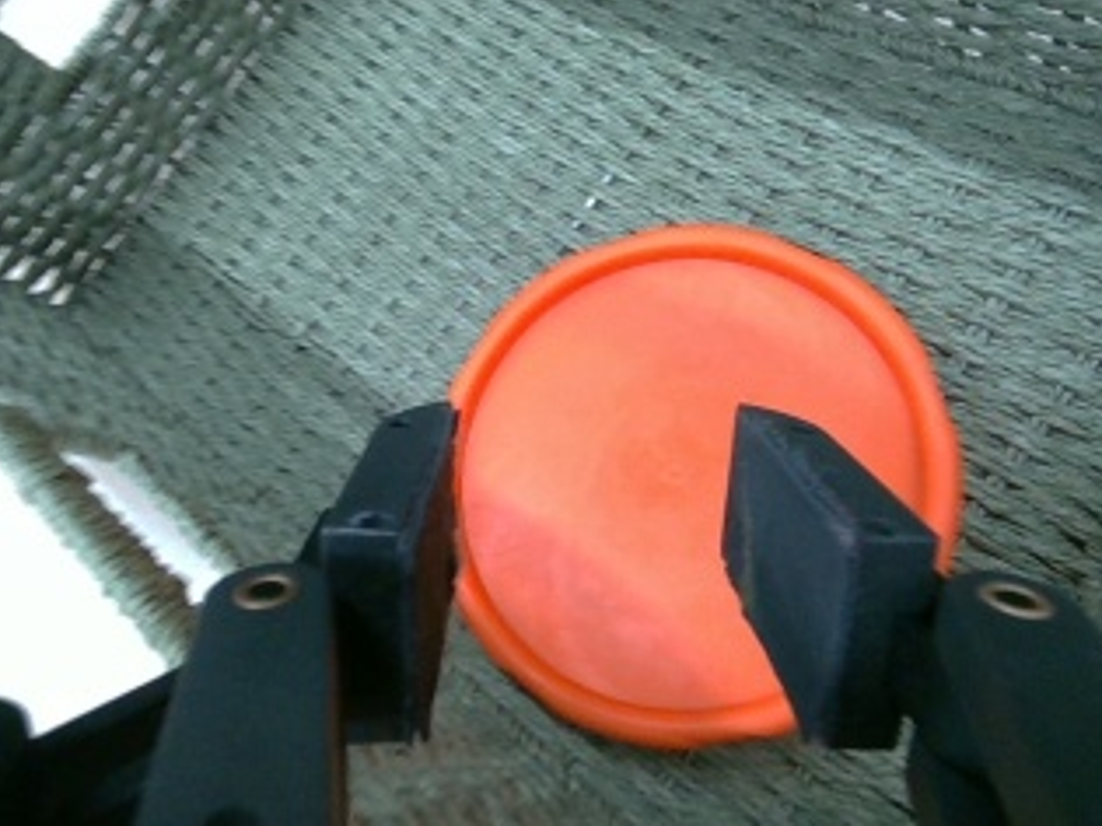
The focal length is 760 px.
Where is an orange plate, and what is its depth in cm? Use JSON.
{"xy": [694, 320], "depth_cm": 22.6}
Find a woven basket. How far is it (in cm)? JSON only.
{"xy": [190, 239], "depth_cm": 33.4}
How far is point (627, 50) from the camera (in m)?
0.29
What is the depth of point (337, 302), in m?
0.30
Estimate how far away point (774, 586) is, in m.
0.09
